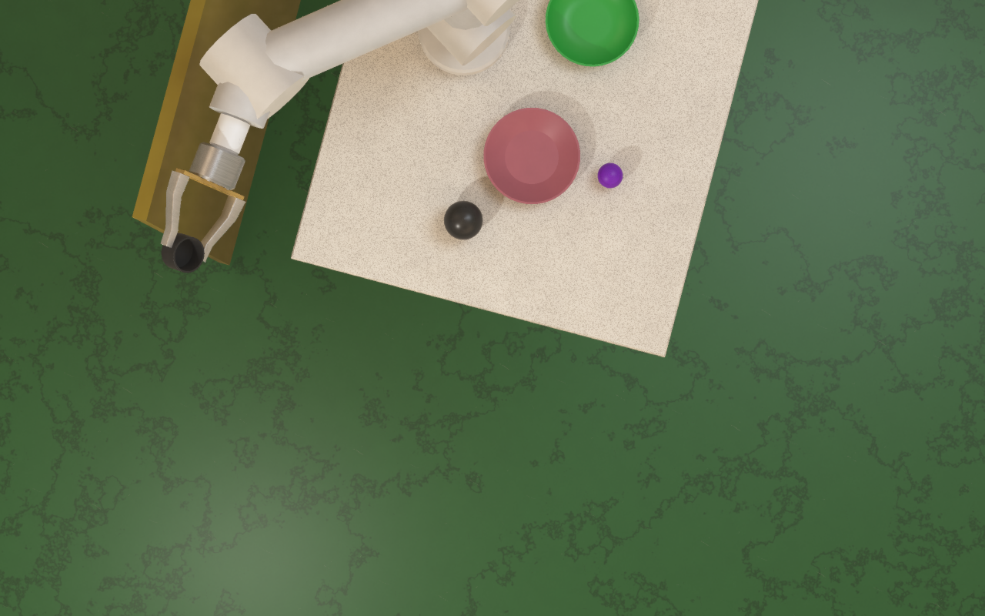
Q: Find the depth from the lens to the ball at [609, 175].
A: 12.6 feet
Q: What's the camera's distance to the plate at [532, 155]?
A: 12.8 feet
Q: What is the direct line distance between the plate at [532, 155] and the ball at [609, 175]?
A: 0.4 feet
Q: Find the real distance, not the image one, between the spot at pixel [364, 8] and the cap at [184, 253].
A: 1.4 feet
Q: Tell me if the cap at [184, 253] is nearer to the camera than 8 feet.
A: no
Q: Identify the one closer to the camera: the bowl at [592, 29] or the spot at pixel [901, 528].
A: the bowl at [592, 29]
